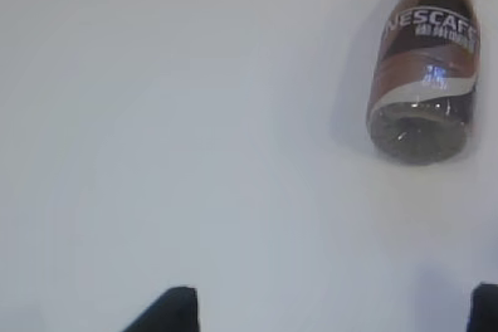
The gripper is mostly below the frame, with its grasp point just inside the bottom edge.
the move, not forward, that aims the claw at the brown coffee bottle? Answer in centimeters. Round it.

Right 5 centimeters / up 0 centimeters.

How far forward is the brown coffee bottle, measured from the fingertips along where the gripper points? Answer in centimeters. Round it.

21 centimeters.

